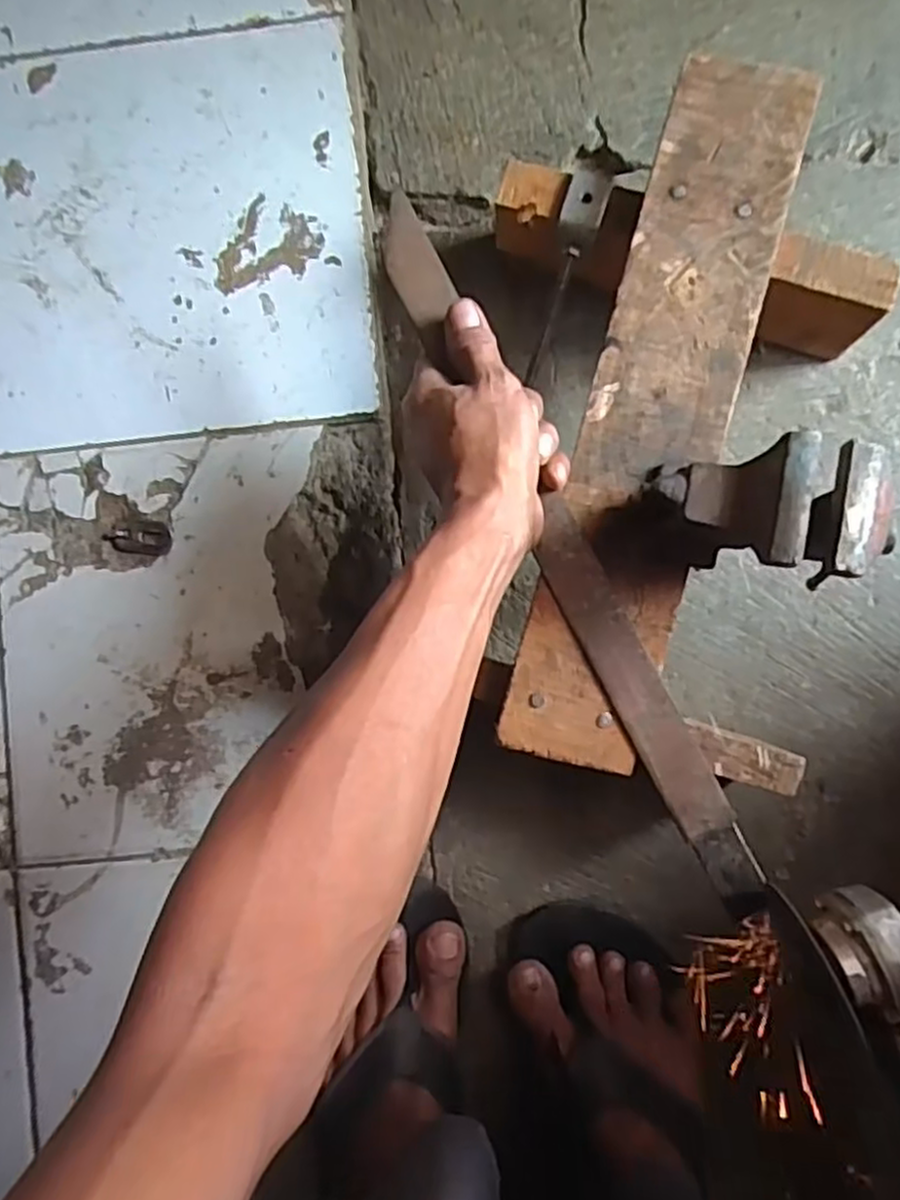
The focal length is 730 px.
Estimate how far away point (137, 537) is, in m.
0.531
